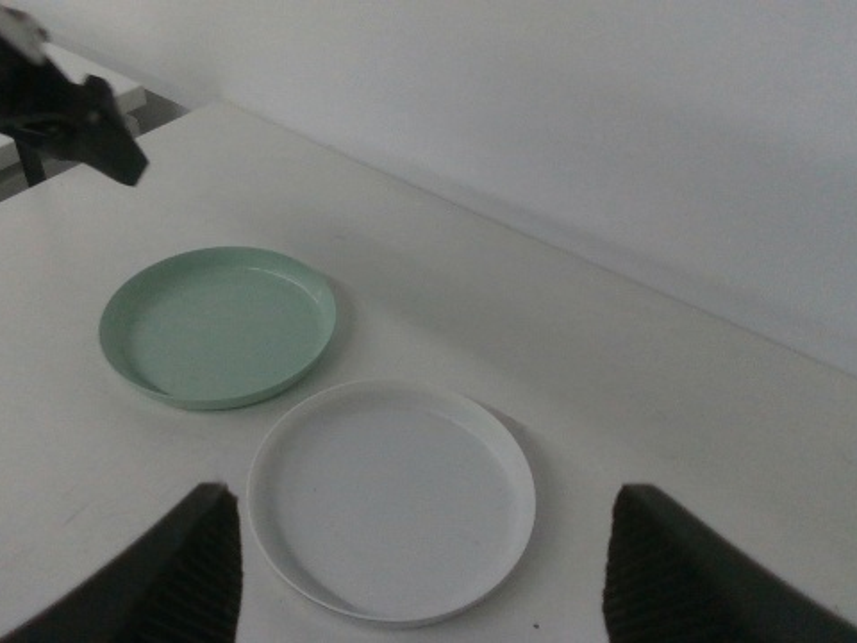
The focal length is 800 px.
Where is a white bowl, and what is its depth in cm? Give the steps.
Location: (391, 497)
Endpoints: (251, 473), (532, 535)
Size in the image = √((532 − 251)² + (535 − 473)²) = 288 px
Actual size ≈ 18.9 cm
Distance = focal length × actual size ÷ size in the image = 800 × 18.9 ÷ 288 = 52.5 cm
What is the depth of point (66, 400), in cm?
60.6
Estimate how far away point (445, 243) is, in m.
0.753
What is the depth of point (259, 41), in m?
0.858
